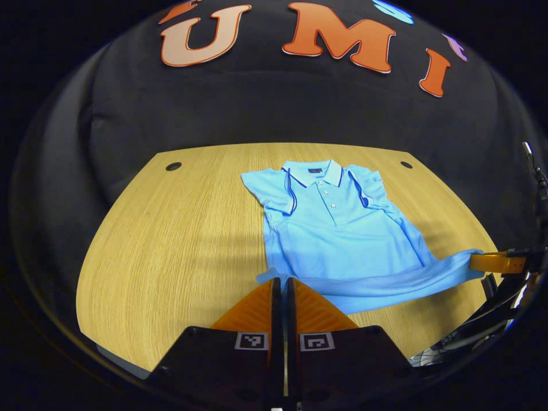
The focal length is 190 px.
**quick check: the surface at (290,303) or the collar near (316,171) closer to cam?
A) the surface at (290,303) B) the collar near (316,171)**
A

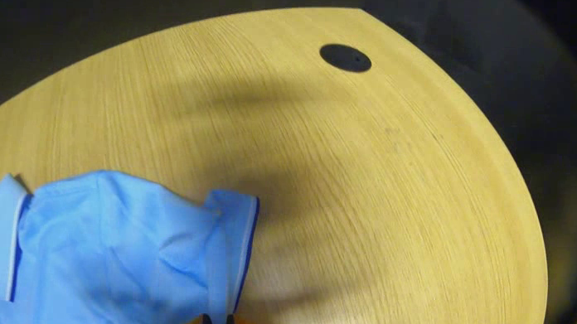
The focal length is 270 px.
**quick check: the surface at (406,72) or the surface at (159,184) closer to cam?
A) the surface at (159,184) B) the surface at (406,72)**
A

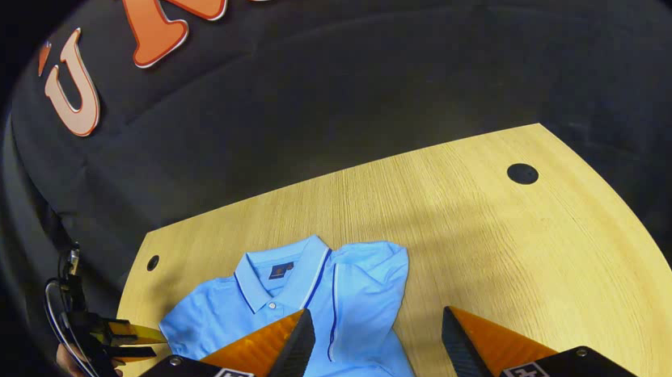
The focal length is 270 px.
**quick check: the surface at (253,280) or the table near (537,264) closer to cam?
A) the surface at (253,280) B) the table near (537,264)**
B

